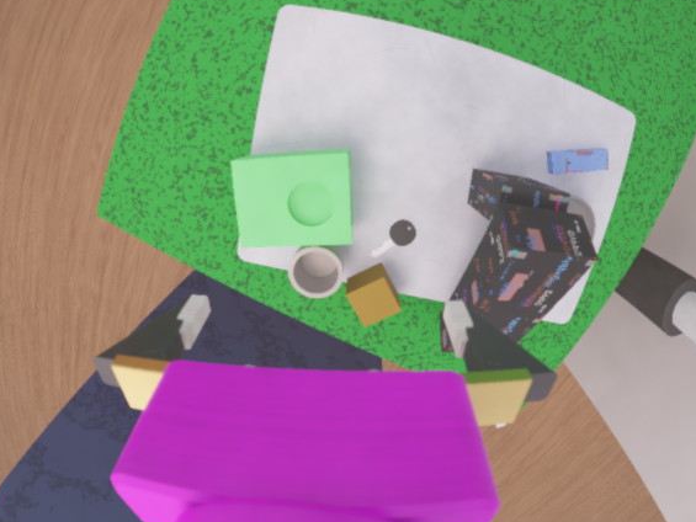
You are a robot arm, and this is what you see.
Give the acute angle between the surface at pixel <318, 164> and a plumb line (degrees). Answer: 90°
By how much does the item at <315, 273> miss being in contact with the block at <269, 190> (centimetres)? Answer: 0.5cm
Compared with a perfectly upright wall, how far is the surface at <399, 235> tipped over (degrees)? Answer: 90°
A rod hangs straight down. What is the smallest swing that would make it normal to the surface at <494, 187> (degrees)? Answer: 90°
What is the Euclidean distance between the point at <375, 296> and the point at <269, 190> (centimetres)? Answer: 13.6cm
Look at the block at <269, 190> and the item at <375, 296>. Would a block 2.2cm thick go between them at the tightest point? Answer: yes
